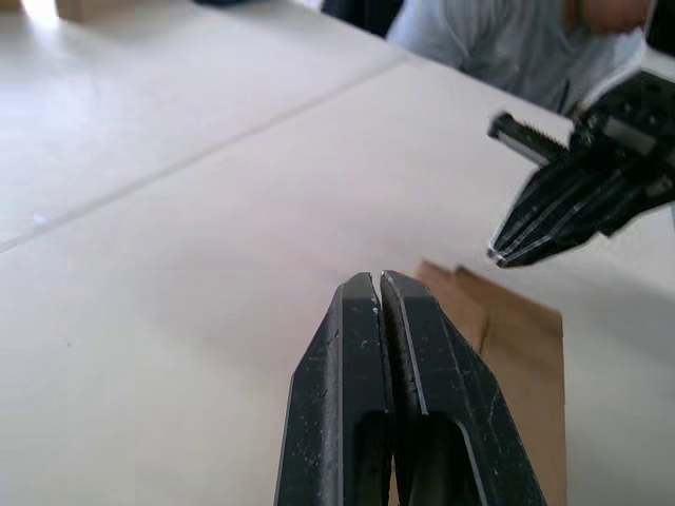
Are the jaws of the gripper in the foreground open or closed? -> Closed, or very nearly
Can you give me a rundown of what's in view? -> A black two-finger gripper points out over a white tabletop with a seam across it, and a brown paper or cardboard item lies partly behind the fingers. A second black gripper reaches in from the right. Someone in a grey shirt is at the far side of the table, and there are blurry brown objects at the top left.
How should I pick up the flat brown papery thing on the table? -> Grip it lightly by an exposed edge and lift slowly so it doesn't crumple or tear.
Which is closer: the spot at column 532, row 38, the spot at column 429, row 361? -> The spot at column 429, row 361
